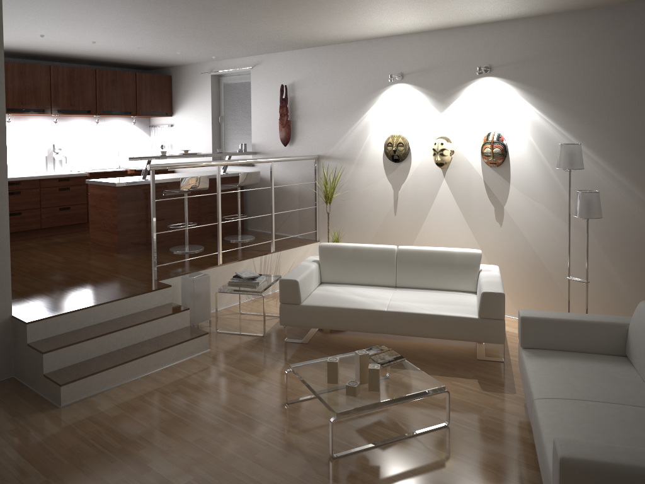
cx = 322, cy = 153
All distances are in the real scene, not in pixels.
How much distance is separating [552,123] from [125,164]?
20.9 feet

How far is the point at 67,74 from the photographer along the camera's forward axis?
7303 millimetres

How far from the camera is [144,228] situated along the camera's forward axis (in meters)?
6.32

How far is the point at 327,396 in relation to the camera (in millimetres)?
3186

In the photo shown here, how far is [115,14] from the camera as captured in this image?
4.75 metres

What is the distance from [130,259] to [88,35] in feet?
7.81

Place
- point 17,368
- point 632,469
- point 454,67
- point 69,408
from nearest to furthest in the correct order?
point 632,469 < point 69,408 < point 17,368 < point 454,67

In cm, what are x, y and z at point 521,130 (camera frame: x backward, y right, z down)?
(-510, 184, -22)

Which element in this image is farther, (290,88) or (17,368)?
(290,88)

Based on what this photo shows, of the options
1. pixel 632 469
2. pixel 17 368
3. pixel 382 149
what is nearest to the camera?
pixel 632 469

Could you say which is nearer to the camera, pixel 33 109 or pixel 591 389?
pixel 591 389

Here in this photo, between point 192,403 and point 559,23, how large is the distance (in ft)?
13.9

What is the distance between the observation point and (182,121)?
8.42 meters

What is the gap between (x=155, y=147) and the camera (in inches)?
351

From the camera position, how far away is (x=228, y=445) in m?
3.13

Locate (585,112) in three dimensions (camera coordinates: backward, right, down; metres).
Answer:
(-4.75, 2.26, -0.35)

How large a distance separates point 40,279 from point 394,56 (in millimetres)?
4117

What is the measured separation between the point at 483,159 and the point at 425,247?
1086mm

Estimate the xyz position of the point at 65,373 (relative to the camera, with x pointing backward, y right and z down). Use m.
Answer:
(-3.75, -1.75, 1.49)

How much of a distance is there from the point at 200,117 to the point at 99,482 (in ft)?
19.0

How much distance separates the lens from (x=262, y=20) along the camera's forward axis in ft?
16.6

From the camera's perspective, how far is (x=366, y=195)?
6.26m
